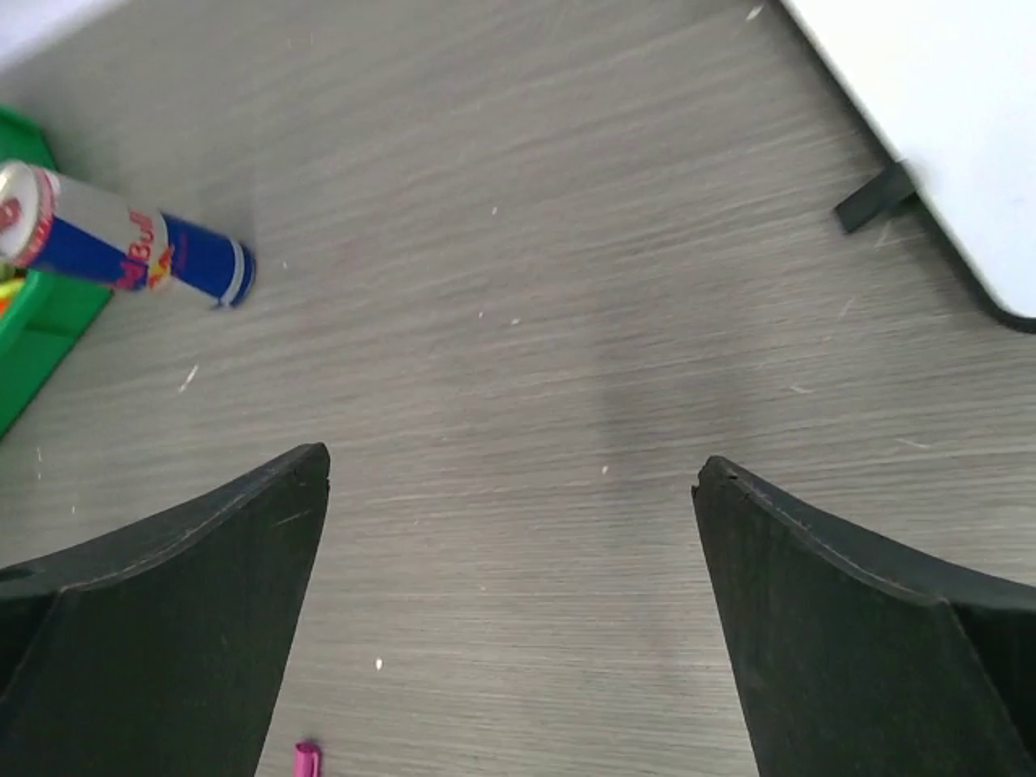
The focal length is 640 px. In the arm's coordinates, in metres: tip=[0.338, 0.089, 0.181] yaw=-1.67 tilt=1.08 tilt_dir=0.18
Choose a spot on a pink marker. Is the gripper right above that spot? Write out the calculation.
Pink marker: at (308, 751)
Going straight down, the gripper lands at: (672, 472)
Error right in the image ~ -0.212 m
Error up in the image ~ -0.162 m
Image right, in the arm's axes = (cos(yaw), sin(yaw)) = (cos(-1.67), sin(-1.67)) = (-0.099, -0.995)
Image up, in the arm's axes = (-sin(yaw), cos(yaw)) = (0.995, -0.099)
Move = error right * image right + error up * image up = -0.212 * (-0.099, -0.995) + (-0.162) * (0.995, -0.099) = (-0.140, 0.227) m
Target = tip + move = (0.338, 0.089) + (-0.140, 0.227) = (0.198, 0.316) m
Length of the move = sqrt((-0.140)**2 + 0.227**2) = 0.267 m
Lined up (within 0.02 m)? 0.267 >= 0.02, so no
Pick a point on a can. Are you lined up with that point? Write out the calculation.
Can: at (70, 227)
Going straight down, the gripper lands at: (672, 472)
Error right in the image ~ -0.268 m
Error up in the image ~ 0.118 m
Image right, in the arm's axes = (cos(yaw), sin(yaw)) = (cos(-1.67), sin(-1.67)) = (-0.099, -0.995)
Image up, in the arm's axes = (-sin(yaw), cos(yaw)) = (0.995, -0.099)
Move = error right * image right + error up * image up = -0.268 * (-0.099, -0.995) + 0.118 * (0.995, -0.099) = (0.144, 0.255) m
Target = tip + move = (0.338, 0.089) + (0.144, 0.255) = (0.482, 0.344) m
Length of the move = sqrt(0.144**2 + 0.255**2) = 0.293 m
Lined up (within 0.02 m)? 0.293 >= 0.02, so no
